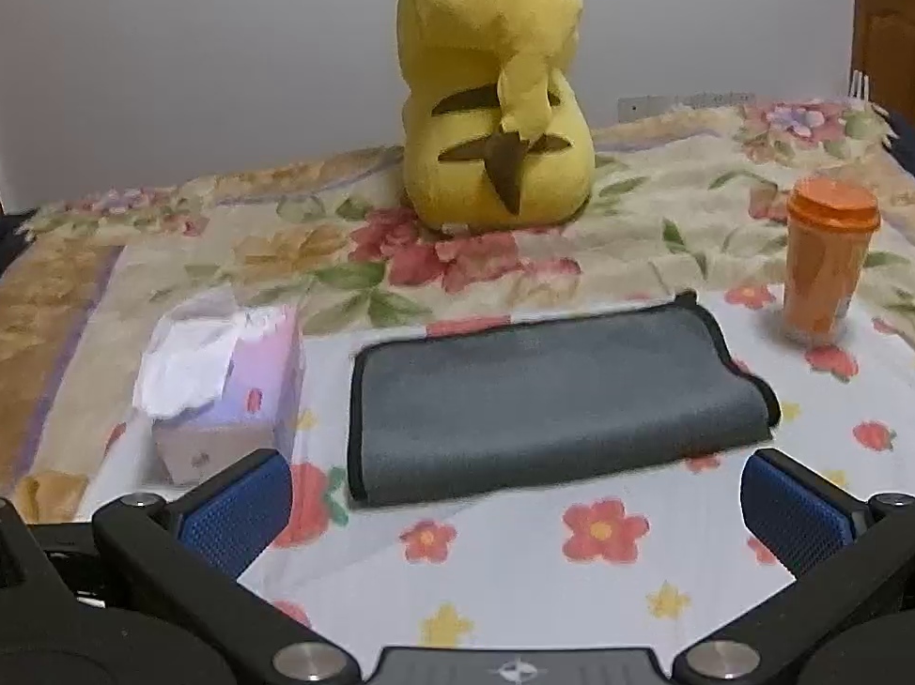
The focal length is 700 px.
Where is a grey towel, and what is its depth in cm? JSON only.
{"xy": [552, 395], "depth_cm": 52.4}
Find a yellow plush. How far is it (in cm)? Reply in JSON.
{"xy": [497, 67], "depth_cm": 76.4}
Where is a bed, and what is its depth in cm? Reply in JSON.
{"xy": [703, 583], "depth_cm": 37.8}
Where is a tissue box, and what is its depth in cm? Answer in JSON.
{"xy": [229, 385], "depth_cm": 45.9}
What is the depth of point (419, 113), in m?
0.834
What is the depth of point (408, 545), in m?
0.413
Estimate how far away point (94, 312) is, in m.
0.680
